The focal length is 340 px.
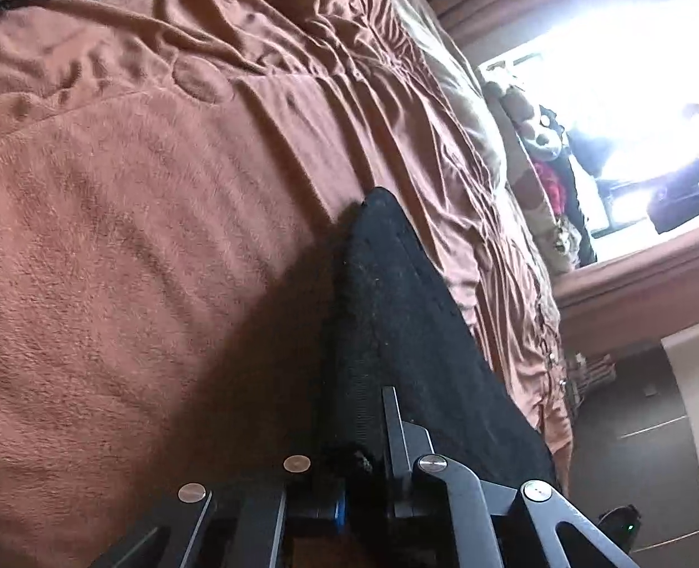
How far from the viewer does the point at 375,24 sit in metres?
0.60

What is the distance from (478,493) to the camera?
0.06 metres

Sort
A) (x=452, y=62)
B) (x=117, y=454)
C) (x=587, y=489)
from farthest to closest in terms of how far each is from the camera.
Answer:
(x=587, y=489) > (x=452, y=62) > (x=117, y=454)

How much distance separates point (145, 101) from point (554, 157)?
181.5 cm

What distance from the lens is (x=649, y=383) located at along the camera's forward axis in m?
1.40

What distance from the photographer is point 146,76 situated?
0.16 meters

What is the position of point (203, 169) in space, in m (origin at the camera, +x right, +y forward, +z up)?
(-0.086, 0.182, 0.068)

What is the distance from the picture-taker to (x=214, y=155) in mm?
192

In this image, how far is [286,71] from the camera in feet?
0.99

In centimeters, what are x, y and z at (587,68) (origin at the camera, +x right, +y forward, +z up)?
(142.3, 140.2, 135.3)

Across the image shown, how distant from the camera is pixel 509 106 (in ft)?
4.26

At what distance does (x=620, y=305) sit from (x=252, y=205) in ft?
6.47

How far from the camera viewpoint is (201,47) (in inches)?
7.86

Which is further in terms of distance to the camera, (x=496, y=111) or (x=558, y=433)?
(x=496, y=111)

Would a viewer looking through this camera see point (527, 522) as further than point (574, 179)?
No

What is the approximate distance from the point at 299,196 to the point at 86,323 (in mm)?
175

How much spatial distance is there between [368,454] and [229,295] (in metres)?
0.12

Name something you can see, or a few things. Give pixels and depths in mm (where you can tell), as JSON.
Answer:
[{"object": "brown bedspread", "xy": [107, 199], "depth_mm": 126}, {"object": "black pants", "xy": [402, 321]}, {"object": "bright window", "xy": [652, 88]}]
